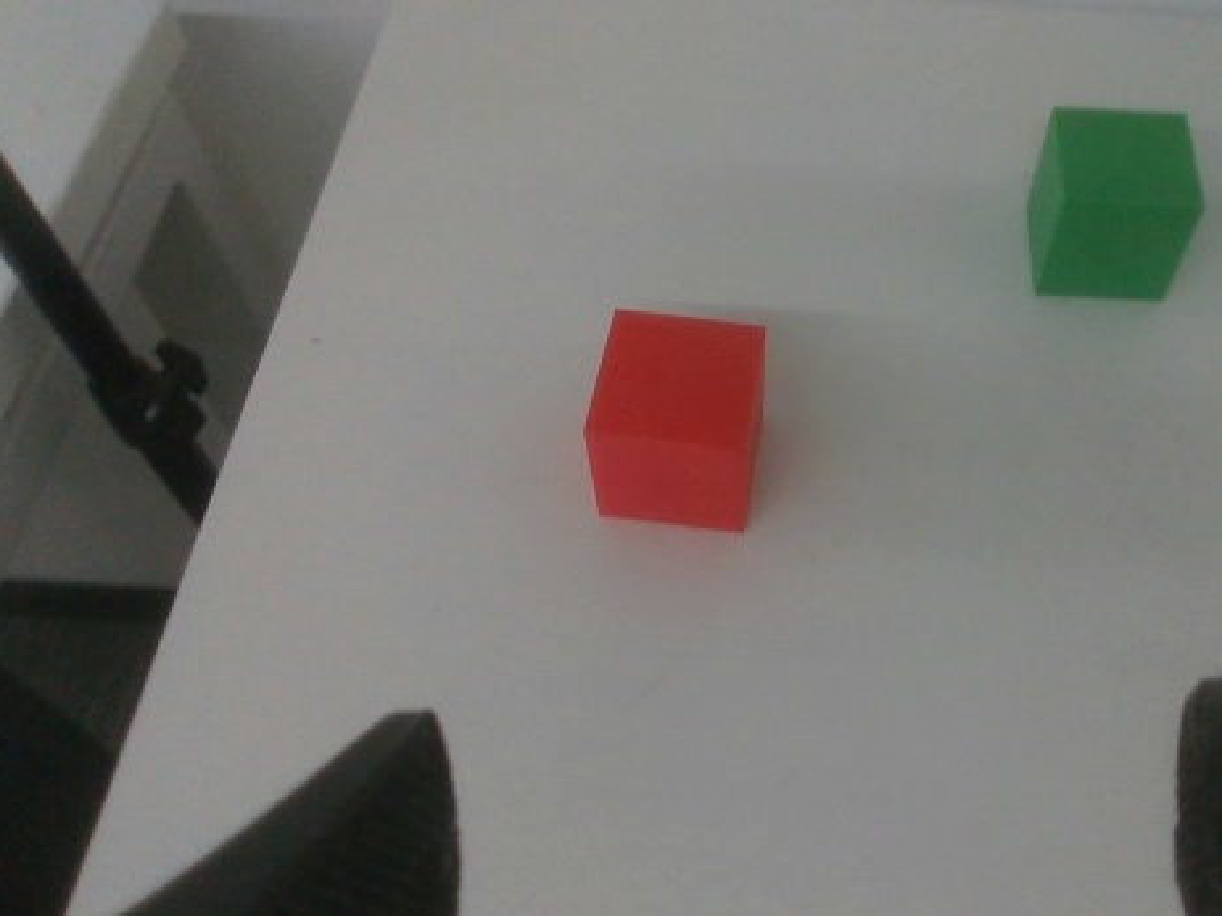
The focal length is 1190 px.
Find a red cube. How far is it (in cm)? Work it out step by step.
Location: (676, 421)
Edges: (661, 520), (686, 319)
Apparent size = sqrt((686 - 661)^2 + (520 - 319)^2) = 203 px
Actual size ≈ 6.8 cm
Depth = focal length * actual size / apparent size = 1190 * 6.8 / 203 = 39.9 cm
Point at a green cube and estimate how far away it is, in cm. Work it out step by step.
Location: (1115, 201)
Edges: (1110, 299), (1119, 109)
Apparent size = sqrt((1119 - 1110)^2 + (299 - 109)^2) = 190 px
Actual size ≈ 7.1 cm
Depth = focal length * actual size / apparent size = 1190 * 7.1 / 190 = 44.5 cm
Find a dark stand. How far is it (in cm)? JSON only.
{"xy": [104, 357], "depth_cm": 47.7}
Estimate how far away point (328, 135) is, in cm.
65.3
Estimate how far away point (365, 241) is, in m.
0.479
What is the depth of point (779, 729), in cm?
37.0
